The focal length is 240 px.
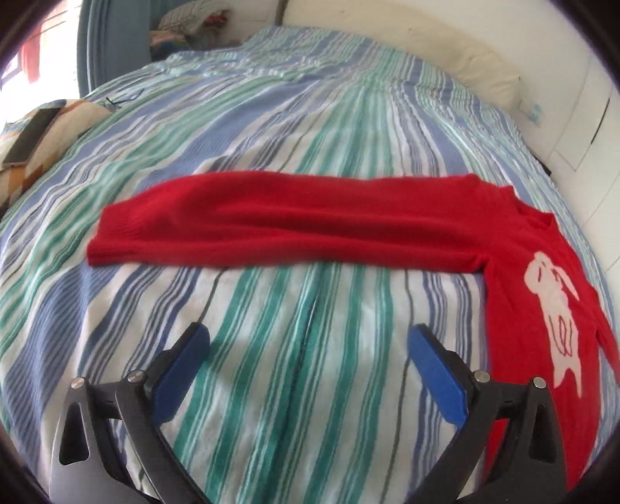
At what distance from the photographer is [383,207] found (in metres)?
0.182

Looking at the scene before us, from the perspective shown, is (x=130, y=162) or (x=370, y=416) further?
(x=130, y=162)

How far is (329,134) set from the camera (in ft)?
0.842

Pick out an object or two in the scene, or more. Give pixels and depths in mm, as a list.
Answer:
- striped bedspread (271, 349): 111 mm
- red sweater (295, 221): 155 mm

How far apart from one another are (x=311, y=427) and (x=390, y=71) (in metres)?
1.320

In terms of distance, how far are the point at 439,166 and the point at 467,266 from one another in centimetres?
16.5

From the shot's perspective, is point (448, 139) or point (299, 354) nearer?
point (299, 354)

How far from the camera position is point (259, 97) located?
0.318 metres

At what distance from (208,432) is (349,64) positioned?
3.994 feet

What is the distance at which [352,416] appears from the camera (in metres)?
0.096

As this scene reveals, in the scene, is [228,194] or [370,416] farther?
[228,194]

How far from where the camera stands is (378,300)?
138 mm

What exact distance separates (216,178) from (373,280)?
13.1 centimetres

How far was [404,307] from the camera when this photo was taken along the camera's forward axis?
0.453ft

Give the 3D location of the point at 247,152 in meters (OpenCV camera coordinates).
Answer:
(-0.055, -0.100, 0.209)

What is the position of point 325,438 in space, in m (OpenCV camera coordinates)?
(0.009, 0.083, 0.088)

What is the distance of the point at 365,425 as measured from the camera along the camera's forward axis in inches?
3.68

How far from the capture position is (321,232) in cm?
15.8
